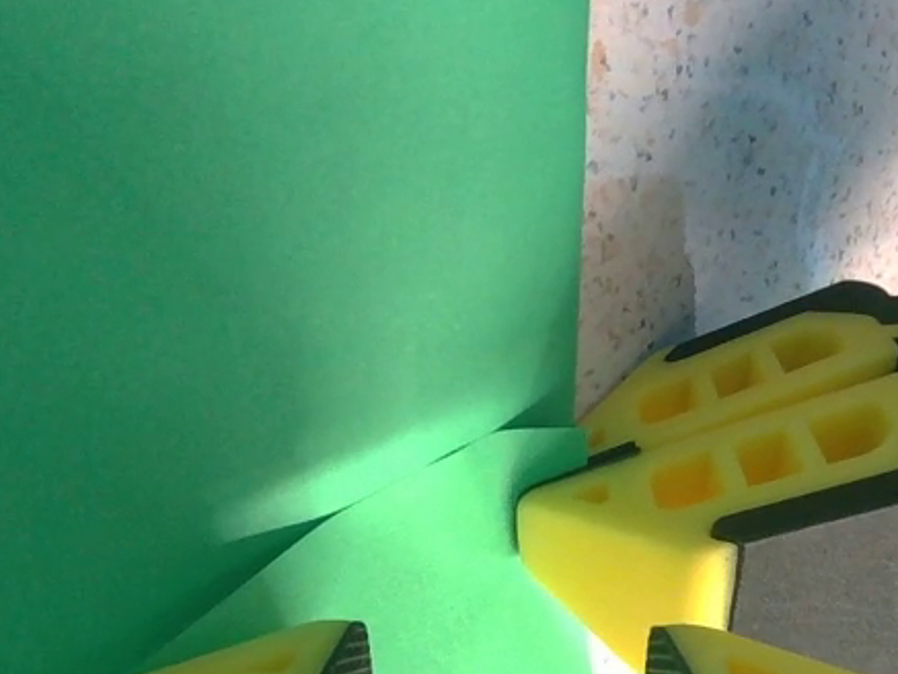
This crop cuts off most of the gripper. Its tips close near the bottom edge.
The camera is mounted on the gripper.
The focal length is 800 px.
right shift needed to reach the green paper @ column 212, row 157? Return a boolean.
False
